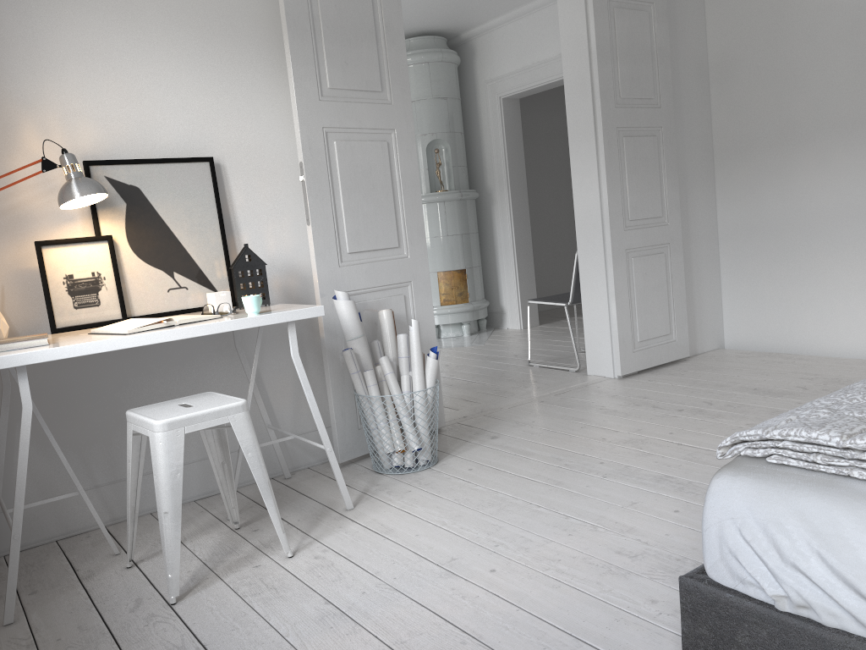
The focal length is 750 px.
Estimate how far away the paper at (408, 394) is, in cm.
328.1
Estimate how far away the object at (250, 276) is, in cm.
294.3
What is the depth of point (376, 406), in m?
3.17
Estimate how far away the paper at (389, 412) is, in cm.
324.4
